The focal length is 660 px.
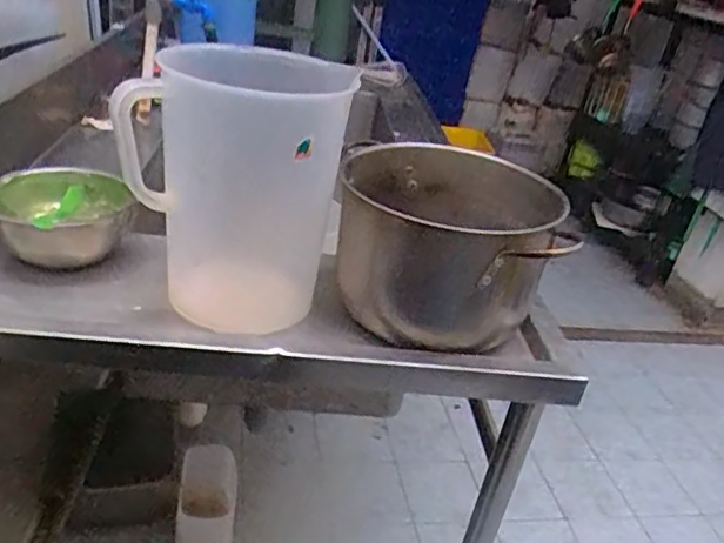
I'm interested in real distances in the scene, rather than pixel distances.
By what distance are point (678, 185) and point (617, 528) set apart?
1.461 meters

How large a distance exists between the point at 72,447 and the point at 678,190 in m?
2.287

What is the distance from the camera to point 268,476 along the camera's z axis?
1621mm

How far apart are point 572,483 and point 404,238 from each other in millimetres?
1317

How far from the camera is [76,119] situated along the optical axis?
122.6 cm

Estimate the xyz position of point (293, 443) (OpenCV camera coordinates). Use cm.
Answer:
(-18.1, 45.3, 173.7)

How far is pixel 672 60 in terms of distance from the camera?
2590mm

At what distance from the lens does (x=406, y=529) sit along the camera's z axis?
1.575m

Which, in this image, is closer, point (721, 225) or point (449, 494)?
point (449, 494)

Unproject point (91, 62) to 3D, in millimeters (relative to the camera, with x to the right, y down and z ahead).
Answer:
(-501, -385, 1220)

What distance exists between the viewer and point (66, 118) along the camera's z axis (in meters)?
1.216

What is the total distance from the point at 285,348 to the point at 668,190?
242.4 cm

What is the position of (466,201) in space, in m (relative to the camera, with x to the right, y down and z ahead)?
(0.137, -0.092, 0.869)

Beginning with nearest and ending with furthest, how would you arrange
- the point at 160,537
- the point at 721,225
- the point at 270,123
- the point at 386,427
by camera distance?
the point at 270,123 → the point at 160,537 → the point at 386,427 → the point at 721,225

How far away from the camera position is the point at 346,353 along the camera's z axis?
676mm

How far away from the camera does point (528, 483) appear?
67.55 inches

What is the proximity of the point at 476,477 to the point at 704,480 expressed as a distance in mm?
661

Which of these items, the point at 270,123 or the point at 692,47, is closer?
the point at 270,123

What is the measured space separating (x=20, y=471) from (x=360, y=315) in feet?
3.065

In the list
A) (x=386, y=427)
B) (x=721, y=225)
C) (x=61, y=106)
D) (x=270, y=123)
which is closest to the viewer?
(x=270, y=123)

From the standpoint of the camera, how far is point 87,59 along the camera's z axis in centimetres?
121.3

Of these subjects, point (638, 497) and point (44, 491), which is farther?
point (638, 497)

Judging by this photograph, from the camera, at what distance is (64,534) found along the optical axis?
1.294m
